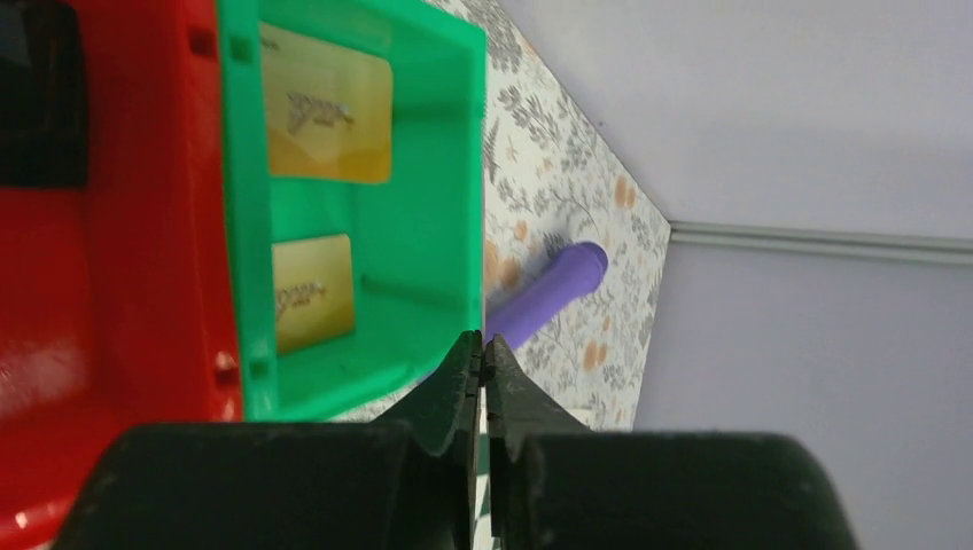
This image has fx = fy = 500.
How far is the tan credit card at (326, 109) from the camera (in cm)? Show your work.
True size: about 5.5 cm
Opposite edges: (326, 42), (326, 178)
Size in the image = 178 - 42 = 136 px
Depth = focal length * true size / size in the image = 500 * 5.5 / 136 = 20.2 cm
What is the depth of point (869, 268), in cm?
67.7
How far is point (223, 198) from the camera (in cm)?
13.2
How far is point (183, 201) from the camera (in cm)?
12.7
